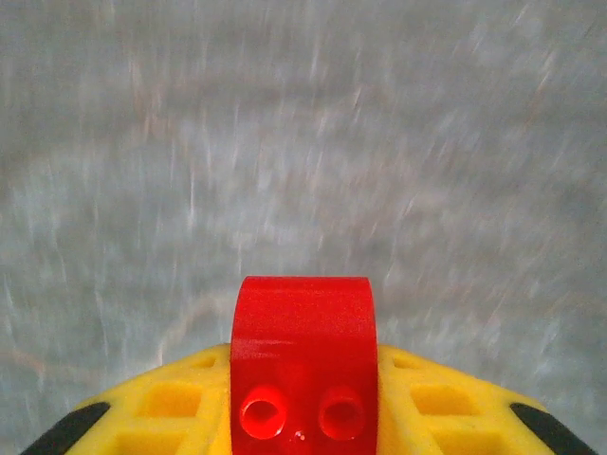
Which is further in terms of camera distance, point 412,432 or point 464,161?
point 464,161

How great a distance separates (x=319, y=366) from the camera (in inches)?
2.95

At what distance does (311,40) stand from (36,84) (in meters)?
0.149

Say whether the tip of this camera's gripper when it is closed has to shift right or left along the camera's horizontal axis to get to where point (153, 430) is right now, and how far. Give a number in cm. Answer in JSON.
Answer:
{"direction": "left", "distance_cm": 2.4}

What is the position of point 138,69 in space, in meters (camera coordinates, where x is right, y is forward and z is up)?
(-0.088, 0.192, 0.081)

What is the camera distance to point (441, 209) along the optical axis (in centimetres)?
16.8

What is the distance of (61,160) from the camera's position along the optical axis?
19.1 cm

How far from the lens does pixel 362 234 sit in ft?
0.561

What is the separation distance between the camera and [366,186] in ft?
0.568

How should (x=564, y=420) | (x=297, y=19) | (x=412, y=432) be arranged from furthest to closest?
1. (x=297, y=19)
2. (x=564, y=420)
3. (x=412, y=432)

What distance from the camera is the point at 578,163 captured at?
0.164 m

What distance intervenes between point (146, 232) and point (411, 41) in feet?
0.523

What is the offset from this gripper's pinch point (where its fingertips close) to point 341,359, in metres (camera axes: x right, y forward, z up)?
(0.007, -0.018, 0.008)

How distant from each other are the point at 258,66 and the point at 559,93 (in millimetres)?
142

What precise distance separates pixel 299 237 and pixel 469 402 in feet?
0.383

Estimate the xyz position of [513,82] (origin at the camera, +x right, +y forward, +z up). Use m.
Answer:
(0.096, 0.171, 0.066)

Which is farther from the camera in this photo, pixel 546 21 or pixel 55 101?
pixel 55 101

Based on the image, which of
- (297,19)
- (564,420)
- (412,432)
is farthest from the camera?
(297,19)

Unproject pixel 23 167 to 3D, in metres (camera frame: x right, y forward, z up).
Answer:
(-0.149, 0.193, 0.030)

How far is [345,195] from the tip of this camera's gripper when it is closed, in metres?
0.095

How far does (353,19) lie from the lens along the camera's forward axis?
0.599 ft

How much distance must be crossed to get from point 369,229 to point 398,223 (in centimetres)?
1.4

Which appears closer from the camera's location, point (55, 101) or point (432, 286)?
point (432, 286)

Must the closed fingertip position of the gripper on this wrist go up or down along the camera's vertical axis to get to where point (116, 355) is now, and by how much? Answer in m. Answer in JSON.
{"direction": "down", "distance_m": 0.028}

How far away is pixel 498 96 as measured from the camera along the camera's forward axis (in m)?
0.171

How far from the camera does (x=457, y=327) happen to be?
16.2 cm

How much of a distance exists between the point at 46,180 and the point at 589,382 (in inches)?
10.68
